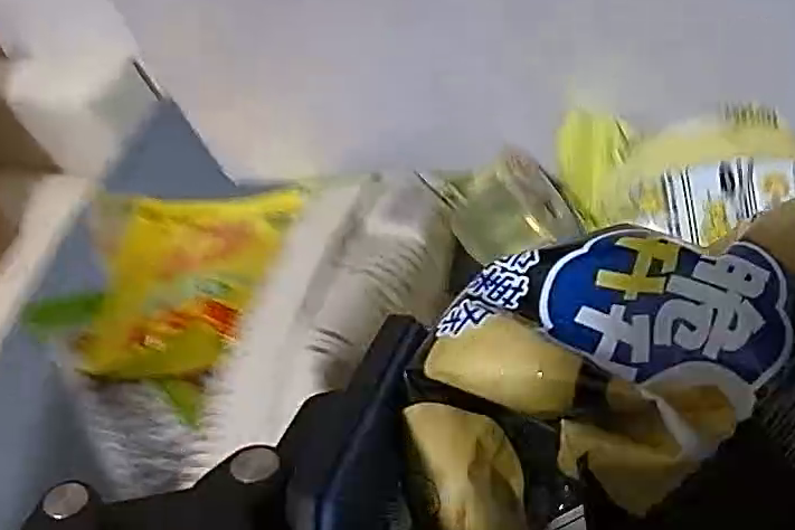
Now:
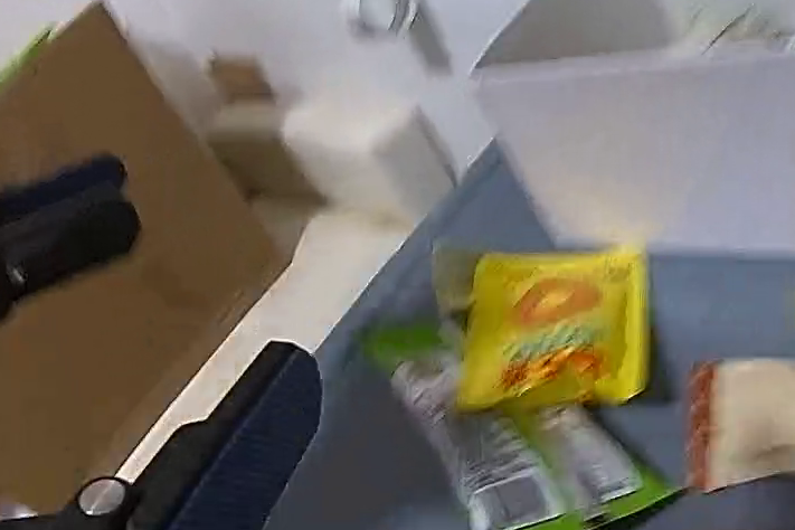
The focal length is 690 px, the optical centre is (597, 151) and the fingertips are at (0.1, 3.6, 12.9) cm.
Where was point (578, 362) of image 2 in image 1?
[214, 315]
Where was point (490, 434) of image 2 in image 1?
[134, 406]
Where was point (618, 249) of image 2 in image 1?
[294, 186]
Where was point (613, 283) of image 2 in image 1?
[273, 222]
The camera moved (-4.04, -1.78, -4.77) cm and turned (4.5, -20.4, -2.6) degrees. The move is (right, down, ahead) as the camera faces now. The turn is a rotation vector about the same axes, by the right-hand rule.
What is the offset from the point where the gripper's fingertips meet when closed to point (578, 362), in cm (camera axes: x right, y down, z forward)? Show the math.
Same point in image 1: (214, 315)
Lens distortion: too large to triangulate
Depth by eye ≈ 27.4 cm
Right of the camera ≈ -0.8 cm
Down from the camera ≈ 8.7 cm
From the fingertips = (right, down, depth) − fingertips = (-0.8, 8.7, 27.4) − (0.1, 3.6, 12.9) = (-0.9, 5.1, 14.5) cm
Would the fingertips close on that exact spot? no
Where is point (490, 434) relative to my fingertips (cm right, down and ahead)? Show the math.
Same point in image 1: (134, 406)
Lens distortion: too large to triangulate
Depth by eye ≈ 24.8 cm
Right of the camera ≈ -4.1 cm
Down from the camera ≈ 10.9 cm
From the fingertips = (right, down, depth) − fingertips = (-4.1, 10.9, 24.8) − (0.1, 3.6, 12.9) = (-4.2, 7.3, 11.9) cm
Would the fingertips close on that exact spot? no
